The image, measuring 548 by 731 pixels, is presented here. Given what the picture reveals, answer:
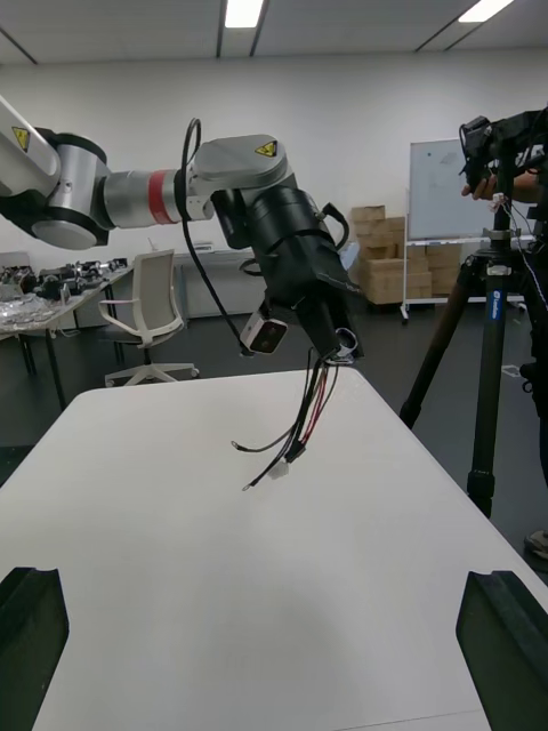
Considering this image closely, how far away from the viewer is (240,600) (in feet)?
1.582

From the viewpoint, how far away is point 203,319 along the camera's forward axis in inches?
201.09

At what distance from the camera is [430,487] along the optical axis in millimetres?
665

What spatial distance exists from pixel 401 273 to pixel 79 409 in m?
4.314

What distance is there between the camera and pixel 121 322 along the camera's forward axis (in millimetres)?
3226

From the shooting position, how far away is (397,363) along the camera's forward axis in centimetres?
351.1

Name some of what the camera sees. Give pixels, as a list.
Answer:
- wires [306, 412]

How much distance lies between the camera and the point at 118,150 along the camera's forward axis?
15.467ft

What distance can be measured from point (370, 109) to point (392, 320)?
7.457 feet

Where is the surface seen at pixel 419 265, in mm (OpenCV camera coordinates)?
(1621, -1081, 4781)

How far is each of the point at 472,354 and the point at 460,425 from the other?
136.1 centimetres

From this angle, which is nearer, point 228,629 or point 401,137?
point 228,629

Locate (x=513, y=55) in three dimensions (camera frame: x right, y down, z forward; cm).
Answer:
(259.0, -328.6, 468.2)

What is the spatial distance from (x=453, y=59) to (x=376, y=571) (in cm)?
569.8

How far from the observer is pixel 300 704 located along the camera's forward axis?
1.210 feet

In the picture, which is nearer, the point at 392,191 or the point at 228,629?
the point at 228,629

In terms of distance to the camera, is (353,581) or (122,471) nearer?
(353,581)

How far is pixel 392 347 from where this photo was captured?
3.907m
